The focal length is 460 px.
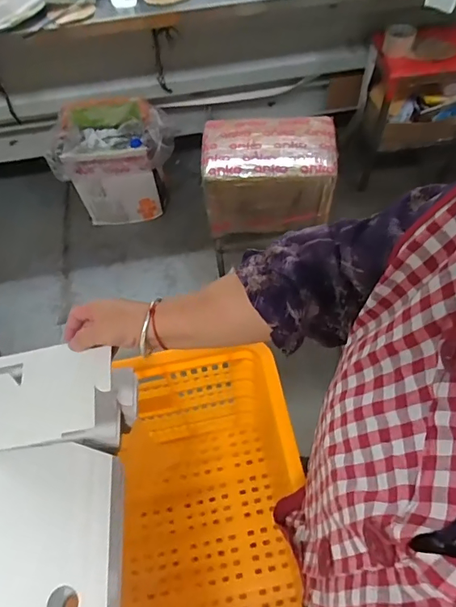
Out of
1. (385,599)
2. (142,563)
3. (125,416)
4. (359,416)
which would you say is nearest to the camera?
(385,599)

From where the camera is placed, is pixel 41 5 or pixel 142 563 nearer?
pixel 142 563

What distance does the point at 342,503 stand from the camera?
0.970 feet

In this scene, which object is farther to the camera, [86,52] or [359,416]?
[86,52]

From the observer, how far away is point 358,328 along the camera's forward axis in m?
0.36

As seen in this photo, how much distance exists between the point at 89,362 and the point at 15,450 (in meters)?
0.13

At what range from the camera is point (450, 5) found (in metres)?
1.35

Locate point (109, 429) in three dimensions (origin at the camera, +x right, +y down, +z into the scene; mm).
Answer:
(-142, 151, 555)

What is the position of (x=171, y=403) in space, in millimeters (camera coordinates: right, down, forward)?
(-99, 174, 802)

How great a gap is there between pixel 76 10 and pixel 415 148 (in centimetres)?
126.2

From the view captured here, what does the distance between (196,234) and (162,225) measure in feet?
0.46

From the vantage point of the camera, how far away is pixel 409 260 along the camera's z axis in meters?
0.30

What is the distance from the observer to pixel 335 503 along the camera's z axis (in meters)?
0.30

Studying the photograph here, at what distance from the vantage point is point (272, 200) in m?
1.24

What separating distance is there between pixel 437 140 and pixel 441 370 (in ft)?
5.54

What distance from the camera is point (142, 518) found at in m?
0.90

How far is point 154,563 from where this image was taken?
86.0 cm

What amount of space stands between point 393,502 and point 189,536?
2.347ft

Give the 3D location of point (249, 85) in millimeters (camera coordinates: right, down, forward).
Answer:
(78, -796, 1646)

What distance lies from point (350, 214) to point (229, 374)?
1263 millimetres

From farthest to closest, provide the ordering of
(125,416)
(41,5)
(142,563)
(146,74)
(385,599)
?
(146,74) → (41,5) → (142,563) → (125,416) → (385,599)

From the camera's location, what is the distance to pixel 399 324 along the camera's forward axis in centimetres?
29.1

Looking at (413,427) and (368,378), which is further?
(368,378)
